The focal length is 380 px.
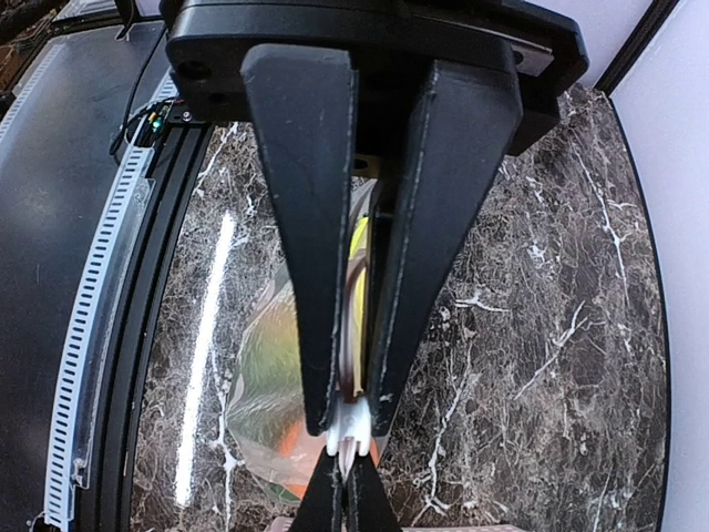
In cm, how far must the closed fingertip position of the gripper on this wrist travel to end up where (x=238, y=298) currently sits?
34.5

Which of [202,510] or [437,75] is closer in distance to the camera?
[437,75]

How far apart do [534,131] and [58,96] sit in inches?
30.59

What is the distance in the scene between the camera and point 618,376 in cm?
40.4

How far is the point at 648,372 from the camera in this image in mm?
406

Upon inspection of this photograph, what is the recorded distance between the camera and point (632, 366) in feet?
1.34

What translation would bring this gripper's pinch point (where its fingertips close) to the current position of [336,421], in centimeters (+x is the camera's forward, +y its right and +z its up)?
(-1.3, -0.2, 1.7)

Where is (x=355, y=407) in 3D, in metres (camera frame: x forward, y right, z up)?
(0.082, 0.003, -0.032)

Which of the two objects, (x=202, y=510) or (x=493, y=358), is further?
(x=493, y=358)

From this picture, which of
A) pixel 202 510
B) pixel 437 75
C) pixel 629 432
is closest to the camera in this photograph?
pixel 437 75

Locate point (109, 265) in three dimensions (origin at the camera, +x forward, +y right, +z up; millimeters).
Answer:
(419, -297, 2)

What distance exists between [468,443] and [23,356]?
0.56 meters

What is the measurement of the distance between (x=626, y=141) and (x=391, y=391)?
75.9 centimetres

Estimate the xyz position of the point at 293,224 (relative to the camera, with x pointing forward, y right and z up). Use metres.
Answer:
(0.066, -0.009, 0.007)

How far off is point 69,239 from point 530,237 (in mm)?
627

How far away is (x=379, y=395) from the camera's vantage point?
0.251 ft

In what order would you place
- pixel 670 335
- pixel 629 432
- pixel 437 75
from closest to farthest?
1. pixel 437 75
2. pixel 629 432
3. pixel 670 335

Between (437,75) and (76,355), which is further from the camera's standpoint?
(76,355)

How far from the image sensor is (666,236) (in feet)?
1.53

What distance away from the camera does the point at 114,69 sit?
1.780ft

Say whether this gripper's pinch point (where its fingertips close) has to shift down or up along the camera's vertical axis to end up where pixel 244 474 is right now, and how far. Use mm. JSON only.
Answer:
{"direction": "down", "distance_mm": 168}

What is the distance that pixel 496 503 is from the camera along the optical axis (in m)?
0.35

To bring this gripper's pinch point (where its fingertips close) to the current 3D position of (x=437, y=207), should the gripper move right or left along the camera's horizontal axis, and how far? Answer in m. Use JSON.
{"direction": "right", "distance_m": 0.016}

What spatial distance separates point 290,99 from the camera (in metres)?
0.06

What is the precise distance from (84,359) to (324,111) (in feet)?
1.52

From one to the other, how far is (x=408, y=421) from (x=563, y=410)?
0.20 m

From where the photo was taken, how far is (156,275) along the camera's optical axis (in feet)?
1.39
